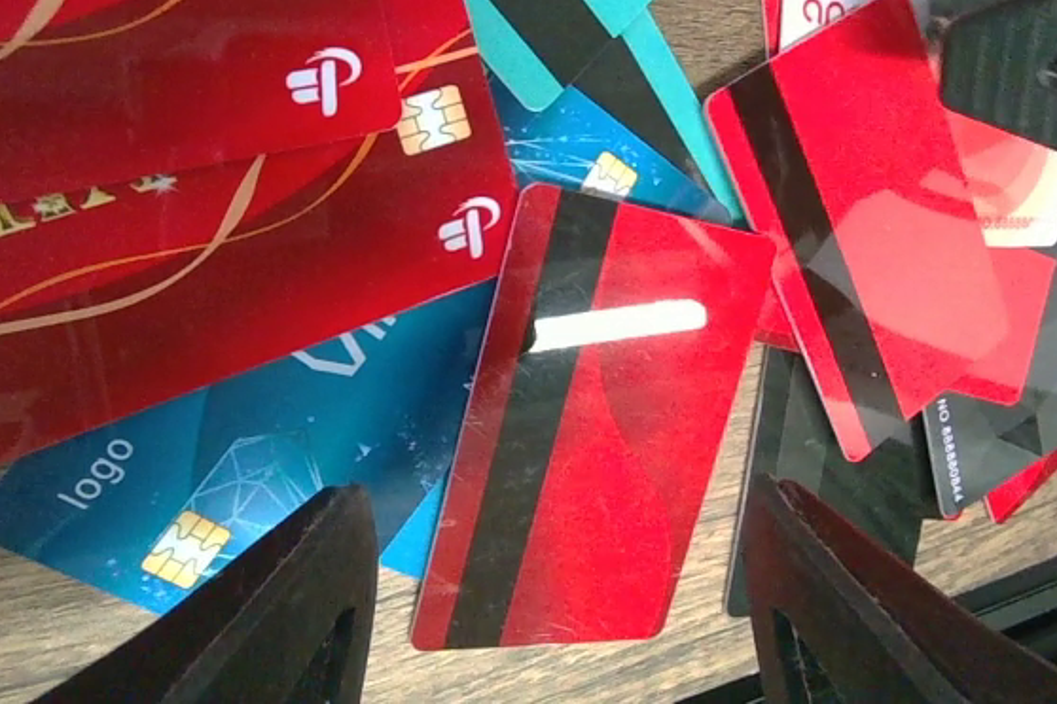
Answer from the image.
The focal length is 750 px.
Prompt: If a scanner swept across the photo starting from its right edge, which would it reach first, the red VIP card @ (622,315) or the reddish card @ (834,135)? Return JSON.
Response: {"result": "the reddish card"}

Prompt: In this frame rotated by 180 degrees, is the red VIP card @ (622,315) to the left or right of the reddish card @ (834,135)? Return JSON.
Response: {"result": "right"}

